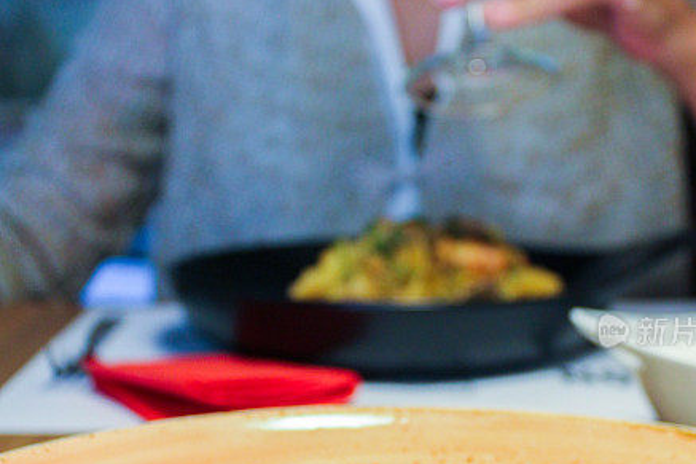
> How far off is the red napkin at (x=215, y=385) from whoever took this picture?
86.4 cm
